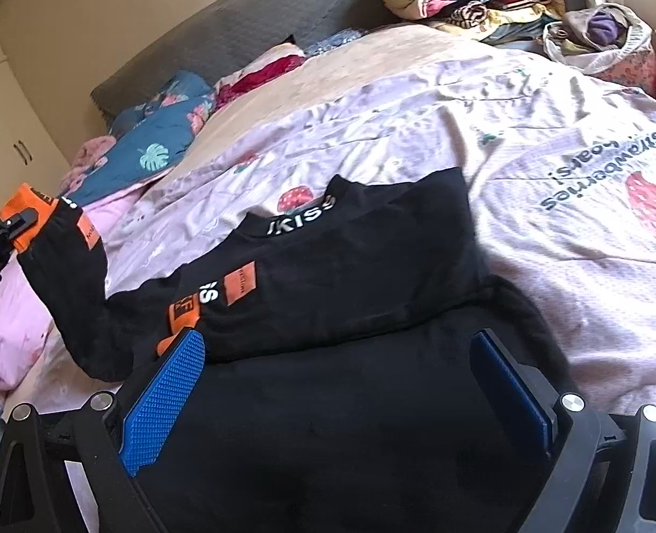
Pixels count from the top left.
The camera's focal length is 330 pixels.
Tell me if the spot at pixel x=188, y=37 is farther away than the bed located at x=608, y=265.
Yes.
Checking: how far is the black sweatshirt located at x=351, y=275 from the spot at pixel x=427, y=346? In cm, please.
About 10.7 centimeters.
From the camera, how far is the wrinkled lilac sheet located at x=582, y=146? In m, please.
About 0.275 meters.
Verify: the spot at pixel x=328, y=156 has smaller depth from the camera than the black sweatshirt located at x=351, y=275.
No.
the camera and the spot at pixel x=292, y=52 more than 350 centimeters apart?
No.
